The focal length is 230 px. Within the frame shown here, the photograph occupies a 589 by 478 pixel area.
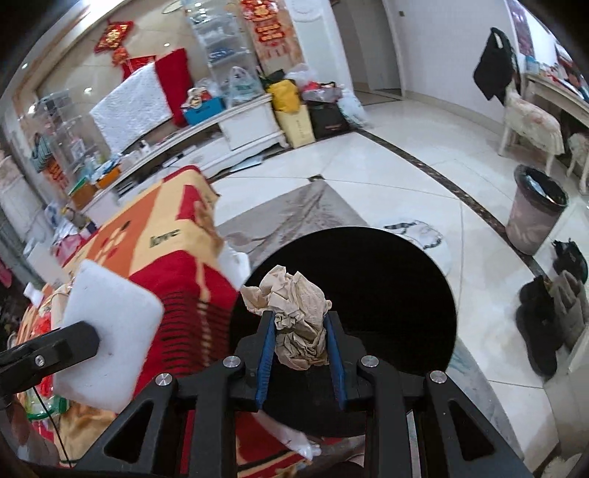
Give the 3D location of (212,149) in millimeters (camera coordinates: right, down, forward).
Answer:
(-642, -858, 1508)

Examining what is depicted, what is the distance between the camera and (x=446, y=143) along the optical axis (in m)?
1.223

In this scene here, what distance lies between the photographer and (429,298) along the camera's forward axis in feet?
0.612

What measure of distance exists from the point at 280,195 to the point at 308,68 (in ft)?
4.181

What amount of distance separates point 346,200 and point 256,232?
0.449 metres

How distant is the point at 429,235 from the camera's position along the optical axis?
1.904 ft

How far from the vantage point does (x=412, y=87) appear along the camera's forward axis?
6.595ft

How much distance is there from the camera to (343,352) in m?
0.085

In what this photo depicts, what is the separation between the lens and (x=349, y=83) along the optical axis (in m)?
1.675

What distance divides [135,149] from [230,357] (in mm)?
2233

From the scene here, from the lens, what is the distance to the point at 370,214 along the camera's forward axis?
931 millimetres

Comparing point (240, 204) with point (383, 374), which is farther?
point (240, 204)

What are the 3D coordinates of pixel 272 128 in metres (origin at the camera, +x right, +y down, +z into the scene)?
(-0.182, -1.027, 1.530)

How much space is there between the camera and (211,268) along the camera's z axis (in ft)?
1.017

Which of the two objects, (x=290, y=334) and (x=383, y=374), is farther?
(x=290, y=334)

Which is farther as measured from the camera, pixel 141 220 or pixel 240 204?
pixel 240 204

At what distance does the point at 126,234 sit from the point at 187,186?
16.7 centimetres
